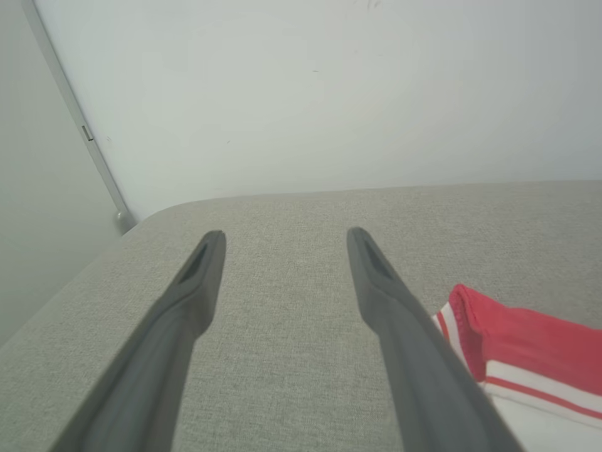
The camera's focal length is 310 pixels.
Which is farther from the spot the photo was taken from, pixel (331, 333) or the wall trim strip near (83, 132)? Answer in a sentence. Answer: The more distant is the wall trim strip near (83, 132).
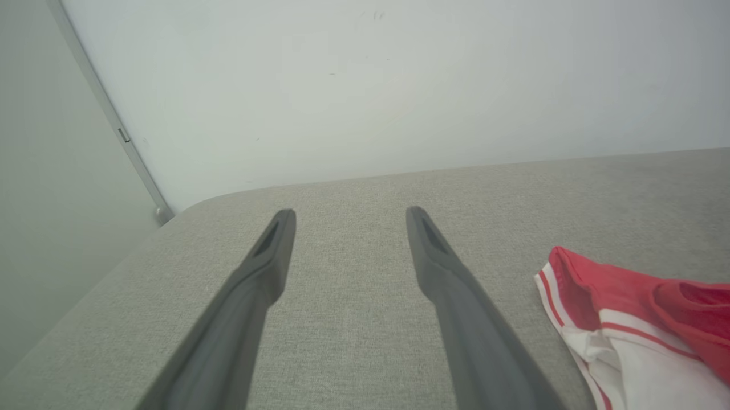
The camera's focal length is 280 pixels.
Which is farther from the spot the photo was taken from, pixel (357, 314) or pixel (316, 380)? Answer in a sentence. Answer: The more distant is pixel (357, 314).
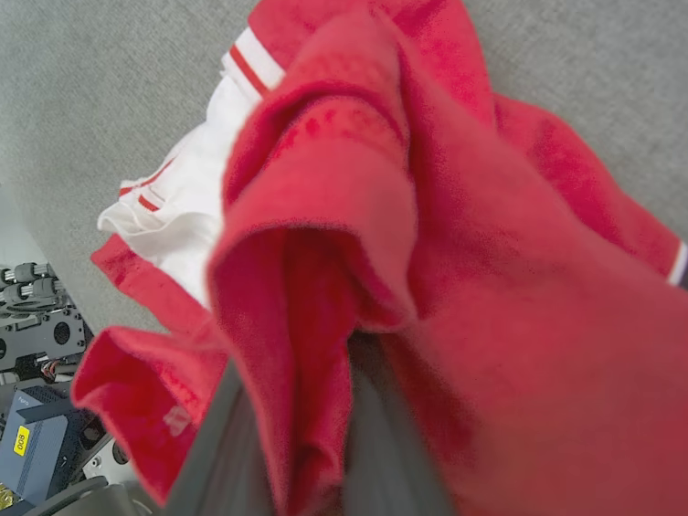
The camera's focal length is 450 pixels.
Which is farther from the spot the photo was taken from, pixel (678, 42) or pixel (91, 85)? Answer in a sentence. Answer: The more distant is pixel (91, 85).
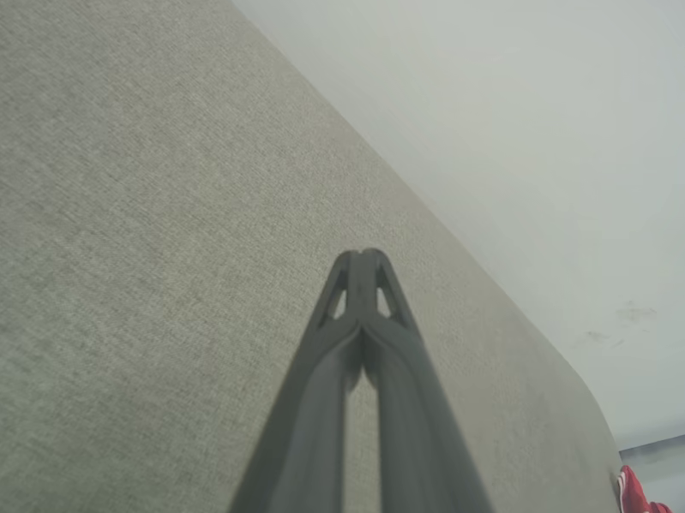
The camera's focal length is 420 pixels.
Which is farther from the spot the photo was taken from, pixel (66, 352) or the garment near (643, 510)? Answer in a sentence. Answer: The more distant is the garment near (643, 510).
